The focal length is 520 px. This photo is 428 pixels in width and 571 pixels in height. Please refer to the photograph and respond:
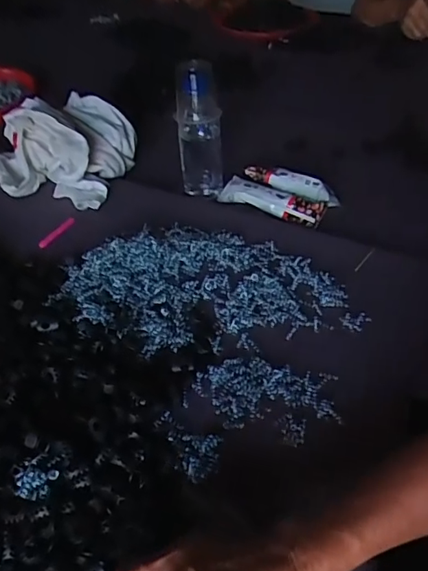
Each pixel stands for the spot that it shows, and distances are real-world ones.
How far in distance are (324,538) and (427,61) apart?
1093 millimetres

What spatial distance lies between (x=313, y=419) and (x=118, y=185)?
48.2cm

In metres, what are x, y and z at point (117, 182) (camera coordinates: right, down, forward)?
(-0.146, -0.155, 0.790)

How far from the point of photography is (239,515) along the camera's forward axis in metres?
0.400

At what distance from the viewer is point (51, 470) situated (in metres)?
0.394

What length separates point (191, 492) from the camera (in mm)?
418

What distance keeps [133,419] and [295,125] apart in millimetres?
905

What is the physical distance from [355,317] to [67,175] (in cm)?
45.2

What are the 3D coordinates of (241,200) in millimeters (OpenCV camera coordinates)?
(40, -123, 754)

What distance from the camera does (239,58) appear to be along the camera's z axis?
106.9 cm

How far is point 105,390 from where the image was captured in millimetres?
458

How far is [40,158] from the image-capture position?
776mm

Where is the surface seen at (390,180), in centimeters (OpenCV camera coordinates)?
(27.2, -16.2, 79.9)

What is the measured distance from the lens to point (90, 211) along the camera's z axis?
73.4 centimetres

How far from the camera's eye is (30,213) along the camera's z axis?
0.749 metres

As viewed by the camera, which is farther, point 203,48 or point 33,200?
point 203,48

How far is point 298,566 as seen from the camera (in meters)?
0.319

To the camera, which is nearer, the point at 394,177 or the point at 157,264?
the point at 157,264

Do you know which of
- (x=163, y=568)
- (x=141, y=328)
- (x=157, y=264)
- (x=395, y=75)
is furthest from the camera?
(x=395, y=75)

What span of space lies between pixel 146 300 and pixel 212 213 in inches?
7.85

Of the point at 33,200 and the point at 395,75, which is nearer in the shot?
the point at 33,200

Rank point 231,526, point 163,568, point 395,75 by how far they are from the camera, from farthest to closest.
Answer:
1. point 395,75
2. point 231,526
3. point 163,568

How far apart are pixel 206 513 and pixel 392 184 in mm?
593
